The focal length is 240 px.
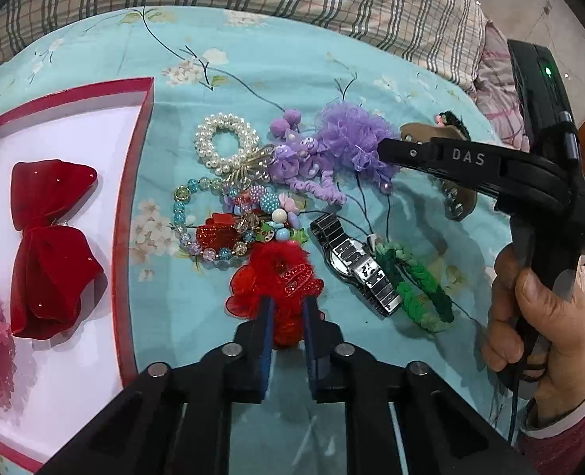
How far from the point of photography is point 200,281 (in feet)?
0.440

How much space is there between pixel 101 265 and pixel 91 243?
1.7cm

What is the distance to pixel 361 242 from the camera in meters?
0.169

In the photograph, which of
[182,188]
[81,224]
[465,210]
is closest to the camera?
[81,224]

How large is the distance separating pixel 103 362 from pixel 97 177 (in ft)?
0.391

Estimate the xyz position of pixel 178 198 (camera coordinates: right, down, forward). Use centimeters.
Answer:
(-7.8, -2.7, 15.3)

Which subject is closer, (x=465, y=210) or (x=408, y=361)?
(x=408, y=361)

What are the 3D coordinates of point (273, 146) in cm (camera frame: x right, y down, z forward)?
(-1.4, -6.9, 17.7)

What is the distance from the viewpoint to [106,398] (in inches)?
3.13

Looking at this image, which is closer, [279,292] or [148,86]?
[279,292]

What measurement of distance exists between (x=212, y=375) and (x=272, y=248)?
8.5cm

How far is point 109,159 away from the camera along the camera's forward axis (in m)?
0.137

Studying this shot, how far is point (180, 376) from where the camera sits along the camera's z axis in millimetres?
65

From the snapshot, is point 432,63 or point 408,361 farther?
point 432,63

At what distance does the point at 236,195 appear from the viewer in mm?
162

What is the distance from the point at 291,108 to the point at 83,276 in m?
0.219

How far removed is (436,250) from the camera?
0.582 ft

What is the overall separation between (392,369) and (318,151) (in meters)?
0.158

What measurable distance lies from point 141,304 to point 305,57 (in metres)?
0.307

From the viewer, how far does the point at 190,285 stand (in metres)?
0.131

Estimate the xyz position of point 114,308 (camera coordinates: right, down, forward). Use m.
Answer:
(-0.078, 0.031, 0.083)

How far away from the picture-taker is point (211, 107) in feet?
0.632

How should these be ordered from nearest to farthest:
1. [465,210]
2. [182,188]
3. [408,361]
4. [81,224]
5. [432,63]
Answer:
[81,224]
[408,361]
[182,188]
[465,210]
[432,63]
